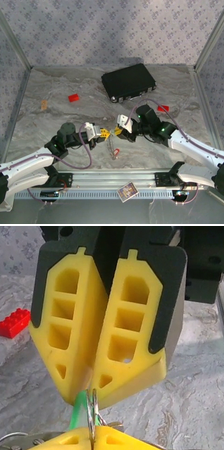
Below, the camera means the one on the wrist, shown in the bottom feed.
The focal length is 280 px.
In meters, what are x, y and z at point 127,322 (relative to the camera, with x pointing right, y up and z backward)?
(0.006, 0.006, -0.114)

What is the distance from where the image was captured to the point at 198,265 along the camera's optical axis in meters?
0.141

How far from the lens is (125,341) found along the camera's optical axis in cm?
10.9

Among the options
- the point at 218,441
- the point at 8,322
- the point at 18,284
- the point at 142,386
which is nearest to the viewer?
the point at 142,386

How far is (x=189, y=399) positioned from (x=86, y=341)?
258 mm

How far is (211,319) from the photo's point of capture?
0.489m

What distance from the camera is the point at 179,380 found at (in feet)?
1.224

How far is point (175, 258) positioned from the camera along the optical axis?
10.4 centimetres

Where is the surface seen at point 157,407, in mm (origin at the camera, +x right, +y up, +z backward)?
(54, -83, -337)

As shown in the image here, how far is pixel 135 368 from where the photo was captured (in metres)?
0.106

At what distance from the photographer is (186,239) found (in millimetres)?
132

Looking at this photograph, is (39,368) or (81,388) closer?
(81,388)

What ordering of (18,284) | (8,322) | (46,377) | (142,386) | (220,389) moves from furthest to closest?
(18,284) → (8,322) → (46,377) → (220,389) → (142,386)

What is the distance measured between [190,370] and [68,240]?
1.010 feet

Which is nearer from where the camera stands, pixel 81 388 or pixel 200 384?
pixel 81 388

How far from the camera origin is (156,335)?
10.4cm

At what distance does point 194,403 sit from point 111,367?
10.27 inches

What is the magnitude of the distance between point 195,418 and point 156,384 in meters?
0.064

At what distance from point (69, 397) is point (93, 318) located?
0.120 ft

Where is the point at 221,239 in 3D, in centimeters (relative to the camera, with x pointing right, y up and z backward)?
(4.8, 4.4, -12.8)

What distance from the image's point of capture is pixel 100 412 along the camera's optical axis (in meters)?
0.331

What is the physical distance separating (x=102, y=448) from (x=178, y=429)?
25.8 centimetres

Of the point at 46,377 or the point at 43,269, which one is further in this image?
the point at 46,377
